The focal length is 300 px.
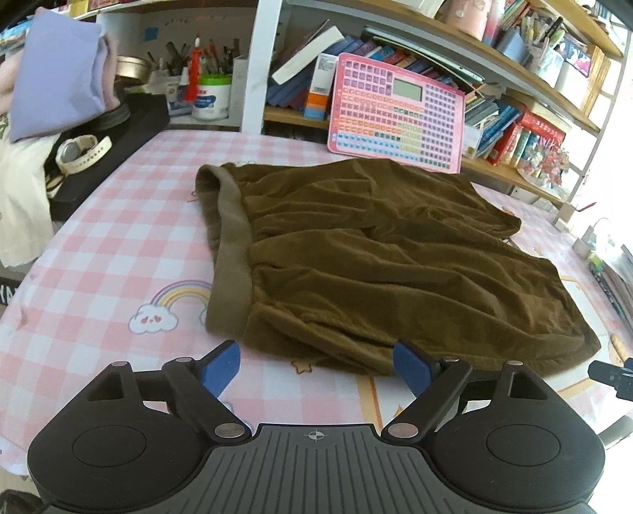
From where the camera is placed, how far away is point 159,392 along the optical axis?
8.1cm

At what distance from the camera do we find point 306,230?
289mm

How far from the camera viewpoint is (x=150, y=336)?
195mm

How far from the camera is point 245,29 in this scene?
560mm

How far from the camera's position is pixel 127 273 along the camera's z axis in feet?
0.759

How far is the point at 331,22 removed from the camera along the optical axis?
555mm

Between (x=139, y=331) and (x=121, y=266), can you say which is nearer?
(x=139, y=331)

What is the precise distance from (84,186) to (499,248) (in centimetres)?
59.3

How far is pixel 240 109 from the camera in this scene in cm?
55.1

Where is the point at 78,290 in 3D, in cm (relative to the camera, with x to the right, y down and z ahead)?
(-21.7, 1.5, 20.3)

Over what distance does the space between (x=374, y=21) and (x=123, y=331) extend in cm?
71.7

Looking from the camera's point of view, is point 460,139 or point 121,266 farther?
point 460,139

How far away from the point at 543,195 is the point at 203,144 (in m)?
0.888

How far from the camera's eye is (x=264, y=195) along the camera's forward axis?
0.324 meters

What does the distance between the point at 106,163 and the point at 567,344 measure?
664 mm

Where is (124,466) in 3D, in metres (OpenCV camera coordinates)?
(-0.039, 0.039, 0.041)

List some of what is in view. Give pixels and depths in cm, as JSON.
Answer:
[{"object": "table", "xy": [99, 253], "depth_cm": 23.9}, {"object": "pink keypad board", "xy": [396, 115], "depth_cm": 51.9}, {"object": "brown garment", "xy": [376, 269], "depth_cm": 26.3}]

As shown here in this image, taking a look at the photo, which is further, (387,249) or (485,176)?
(485,176)
